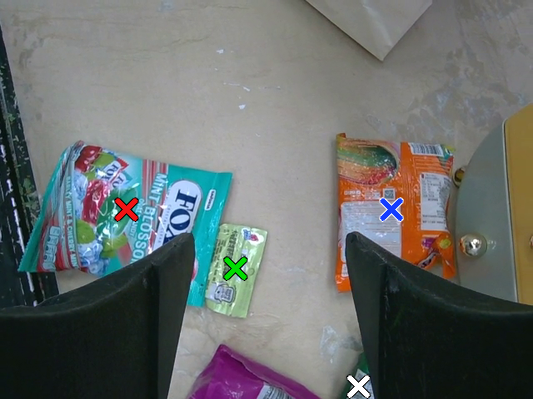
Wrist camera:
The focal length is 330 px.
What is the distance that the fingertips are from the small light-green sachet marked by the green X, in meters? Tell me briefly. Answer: That's about 0.188 m.
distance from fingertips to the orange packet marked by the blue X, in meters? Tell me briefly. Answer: Estimated at 0.216 m.
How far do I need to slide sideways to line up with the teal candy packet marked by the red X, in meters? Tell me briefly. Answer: Roughly 0.136 m to the left.
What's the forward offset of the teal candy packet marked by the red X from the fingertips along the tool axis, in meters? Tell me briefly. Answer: About 0.108 m along the axis.
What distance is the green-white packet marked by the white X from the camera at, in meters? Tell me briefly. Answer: About 0.304 m from the camera.
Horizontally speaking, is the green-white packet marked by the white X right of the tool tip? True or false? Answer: True.
